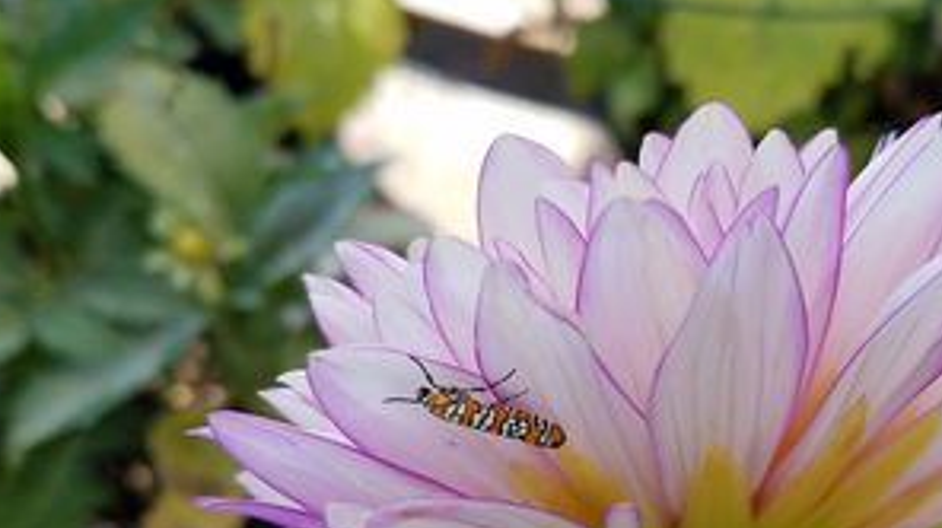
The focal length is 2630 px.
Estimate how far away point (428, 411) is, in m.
0.288
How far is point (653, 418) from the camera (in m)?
0.284
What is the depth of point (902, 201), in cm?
29.2
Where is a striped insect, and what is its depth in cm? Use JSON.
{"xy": [482, 411], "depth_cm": 28.8}
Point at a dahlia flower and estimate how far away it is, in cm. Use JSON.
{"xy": [676, 392], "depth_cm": 28.2}
